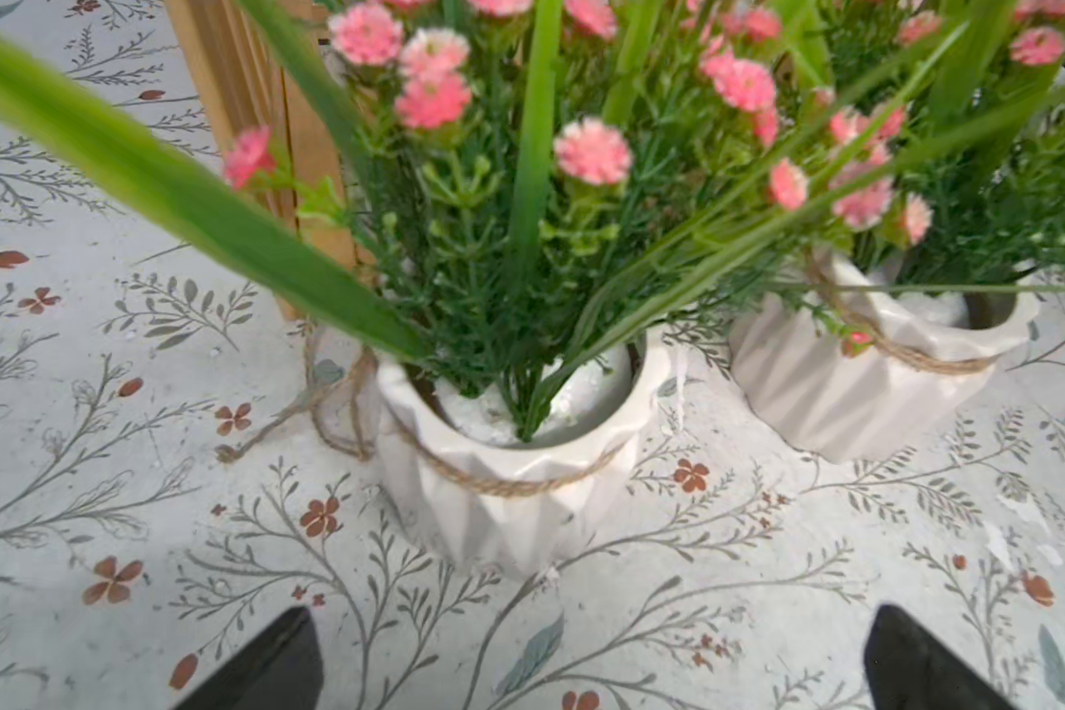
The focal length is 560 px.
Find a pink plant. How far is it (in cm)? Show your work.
Location: (593, 149)
Endpoints: (560, 135), (629, 170)
Size in pixels = √((629 - 560)² + (170 - 135)²) = 77 px
Physical size ≈ 1.0 cm
Distance = focal length × physical size / size in pixels = 560 × 1.0 / 77 = 7.3 cm
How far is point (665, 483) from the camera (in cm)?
21.9
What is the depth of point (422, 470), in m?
0.14
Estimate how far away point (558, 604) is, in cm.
18.7
